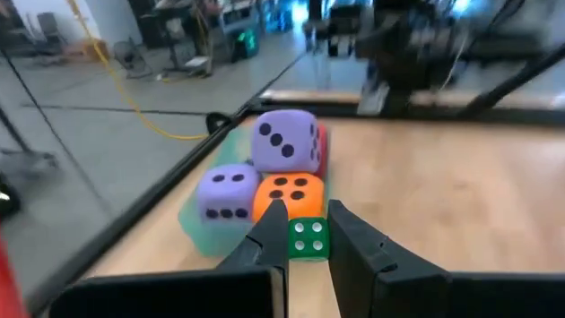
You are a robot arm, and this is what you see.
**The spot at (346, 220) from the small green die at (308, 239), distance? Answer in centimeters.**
approx 1.4 centimeters

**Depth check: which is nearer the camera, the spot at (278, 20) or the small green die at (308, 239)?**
The small green die at (308, 239) is nearer the lens.

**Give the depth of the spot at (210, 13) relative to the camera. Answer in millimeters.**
Estimated at 4218 millimeters.

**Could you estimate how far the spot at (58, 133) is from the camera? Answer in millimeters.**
3000 millimeters, roughly.

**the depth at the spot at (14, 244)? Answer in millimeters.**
Looks like 1647 millimeters.

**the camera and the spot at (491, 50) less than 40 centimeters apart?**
No

